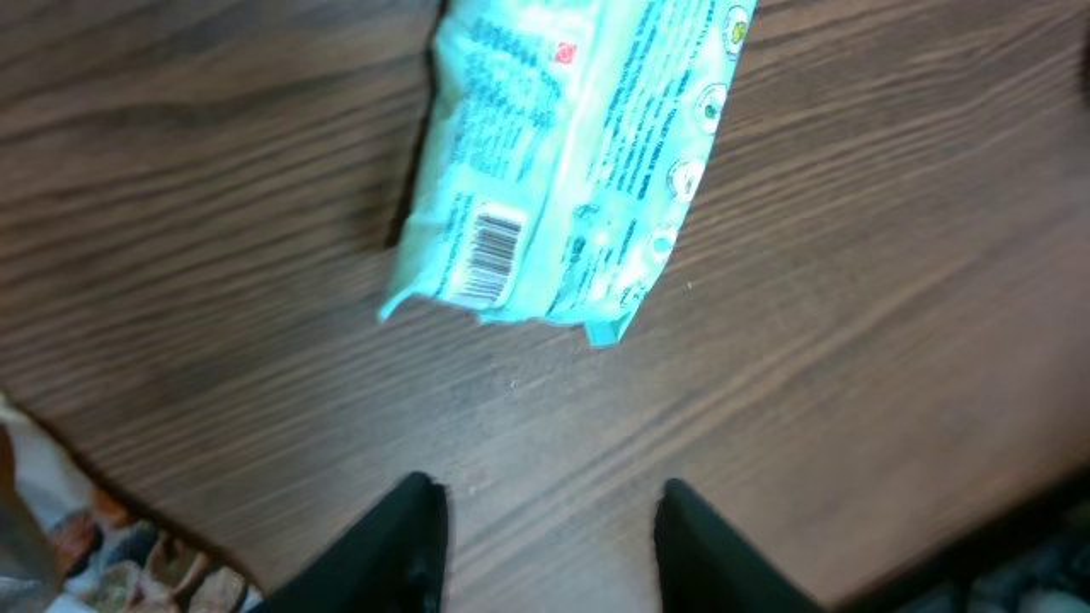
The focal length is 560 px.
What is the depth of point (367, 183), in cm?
15.5
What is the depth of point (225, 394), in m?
0.165
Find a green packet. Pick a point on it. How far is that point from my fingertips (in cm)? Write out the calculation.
Where the fingertips would meet: pixel (541, 503), depth ≈ 9.5 cm
Green packet: pixel (585, 82), depth ≈ 13.8 cm
Ahead = object depth − fingertip depth = 13.8 − 9.5 = 4.3 cm
Right of the fingertips ≈ 1.0 cm
Down from the fingertips ≈ -9.0 cm
Straight-line distance = √(ahead² + right² + down²) = √(4.3² + 1.0² + (-9.0)²) = 10.0 cm
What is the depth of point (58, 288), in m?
0.141
